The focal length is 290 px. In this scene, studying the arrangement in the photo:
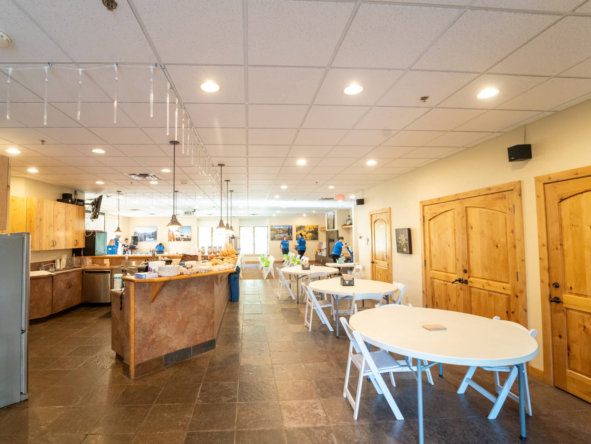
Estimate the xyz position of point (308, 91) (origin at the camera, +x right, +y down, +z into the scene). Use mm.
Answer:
(117, -1214, 2717)

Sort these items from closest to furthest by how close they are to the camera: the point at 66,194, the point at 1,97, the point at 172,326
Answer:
the point at 1,97 → the point at 172,326 → the point at 66,194

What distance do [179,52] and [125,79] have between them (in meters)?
0.71

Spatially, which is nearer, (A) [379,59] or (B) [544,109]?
(A) [379,59]

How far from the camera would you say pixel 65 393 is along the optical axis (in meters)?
3.06

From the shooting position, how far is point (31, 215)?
19.6 ft

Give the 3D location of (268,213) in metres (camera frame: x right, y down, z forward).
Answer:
(-1.45, -0.47, 15.81)

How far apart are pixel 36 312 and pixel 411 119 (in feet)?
24.2

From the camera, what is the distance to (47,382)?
3285 millimetres

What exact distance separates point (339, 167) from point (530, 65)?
3557 mm

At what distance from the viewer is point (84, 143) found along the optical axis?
4102mm

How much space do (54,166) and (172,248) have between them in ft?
41.4

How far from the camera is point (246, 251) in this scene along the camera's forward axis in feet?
61.1

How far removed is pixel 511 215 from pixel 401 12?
3150 millimetres

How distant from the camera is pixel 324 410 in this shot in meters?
2.72

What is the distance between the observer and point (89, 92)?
2.68 metres

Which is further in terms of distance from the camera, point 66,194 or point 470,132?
point 66,194

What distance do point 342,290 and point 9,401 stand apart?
3.91m

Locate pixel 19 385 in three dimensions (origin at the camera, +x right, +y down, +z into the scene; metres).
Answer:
(-2.77, 1.65, 2.93)

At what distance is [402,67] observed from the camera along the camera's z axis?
2334 mm

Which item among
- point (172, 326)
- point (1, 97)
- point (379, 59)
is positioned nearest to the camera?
point (379, 59)

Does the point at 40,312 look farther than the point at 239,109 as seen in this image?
Yes

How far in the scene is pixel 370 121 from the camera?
345cm
